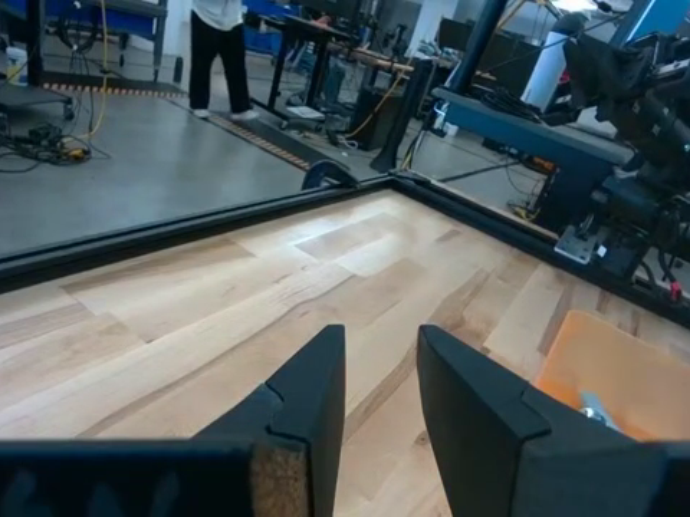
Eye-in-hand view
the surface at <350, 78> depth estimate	5.24 m
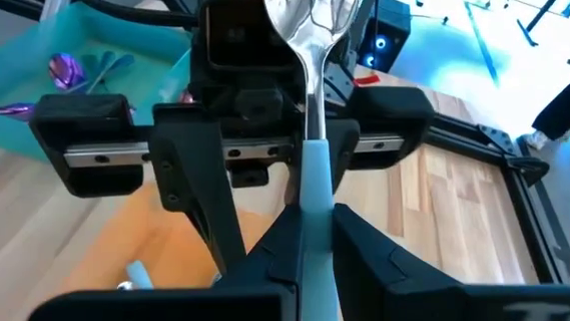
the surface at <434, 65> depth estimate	2.60 m
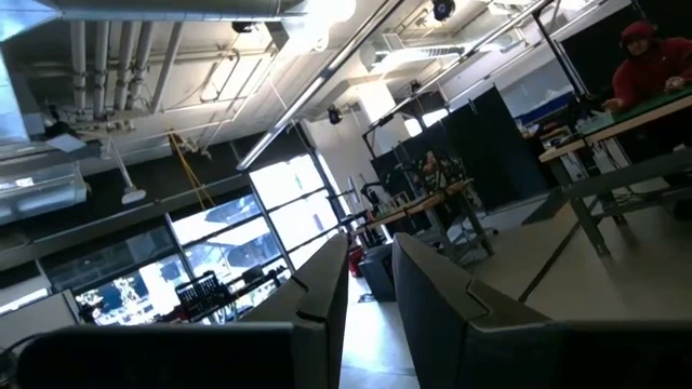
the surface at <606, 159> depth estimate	2.50 m
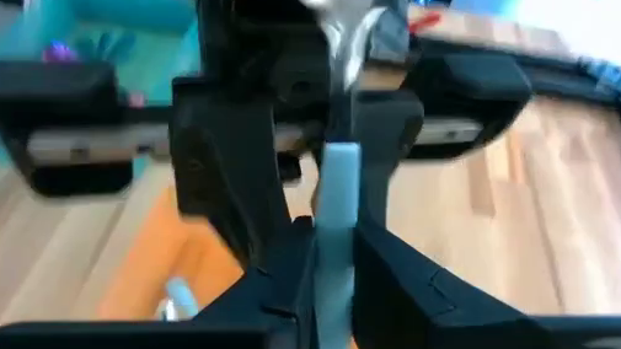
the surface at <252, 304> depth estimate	0.06 m
